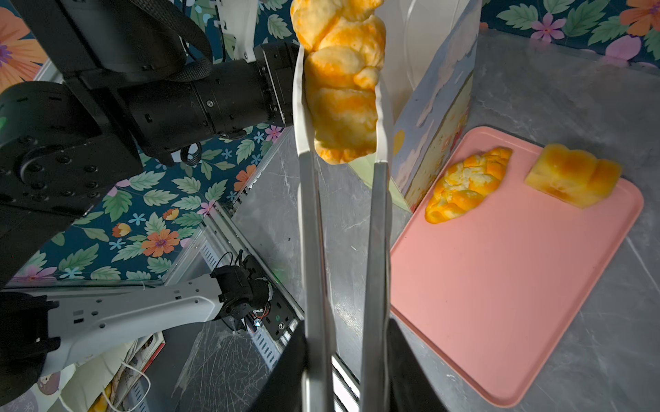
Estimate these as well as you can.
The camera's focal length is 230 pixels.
[INFO] the surface at (608, 242) distance from viewpoint: 35.0 centimeters
[INFO] the square loaf located at (574, 175) camera range: 33.0 centimeters
[INFO] the surface at (207, 340) distance from viewpoint: 58.0 centimeters
[INFO] the surface at (207, 340) / the square loaf located at (574, 175) distance: 80.6 centimeters
[INFO] farthest of the surface at (470, 60) and the surface at (140, 102): The surface at (470, 60)
